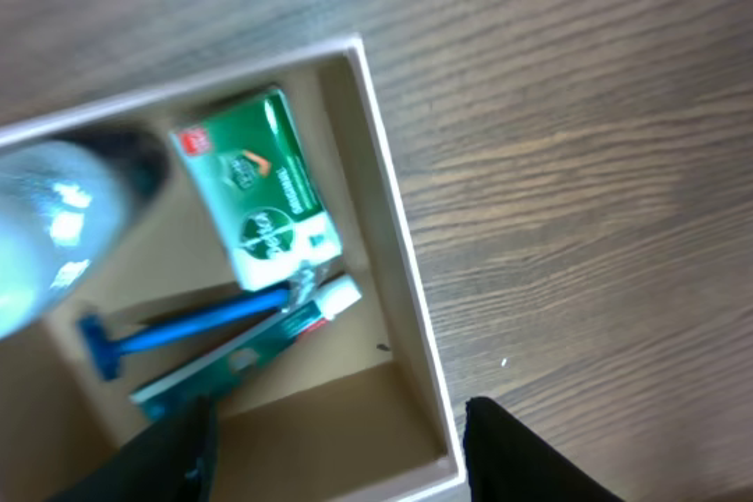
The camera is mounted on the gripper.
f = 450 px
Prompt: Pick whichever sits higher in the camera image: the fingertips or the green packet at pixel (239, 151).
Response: the green packet at pixel (239, 151)

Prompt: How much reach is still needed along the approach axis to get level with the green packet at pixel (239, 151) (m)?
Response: 0.142

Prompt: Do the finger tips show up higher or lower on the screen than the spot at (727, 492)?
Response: higher

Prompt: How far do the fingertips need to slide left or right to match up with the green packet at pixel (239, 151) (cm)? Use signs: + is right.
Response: -5.0

